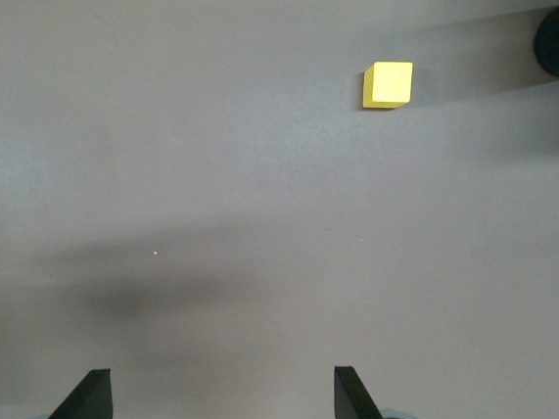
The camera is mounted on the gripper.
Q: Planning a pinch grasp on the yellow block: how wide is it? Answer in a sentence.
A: The yellow block is roughly 0.058 m across.
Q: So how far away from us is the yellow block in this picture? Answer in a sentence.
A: The yellow block appears at a camera distance of 0.486 m.
